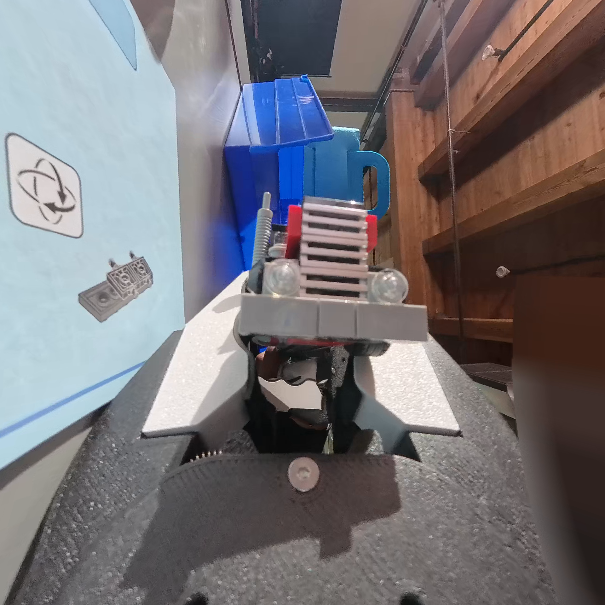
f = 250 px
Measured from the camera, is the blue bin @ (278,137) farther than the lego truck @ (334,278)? yes
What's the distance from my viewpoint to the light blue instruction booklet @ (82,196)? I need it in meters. In camera coordinates, the light blue instruction booklet @ (82,196) has a depth of 0.062 m.
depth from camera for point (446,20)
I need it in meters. Point (446,20) appears at a camera distance of 3.282 m.
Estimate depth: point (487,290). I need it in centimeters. The distance between the lens and point (487,290) is 317.1 cm.
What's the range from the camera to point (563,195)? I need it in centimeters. The estimated depth of point (563,195) from the camera is 202.9 cm.
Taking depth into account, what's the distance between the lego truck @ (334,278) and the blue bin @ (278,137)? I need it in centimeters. The direct distance between the lego truck @ (334,278) and the blue bin @ (278,137) works out to 22.5 cm.
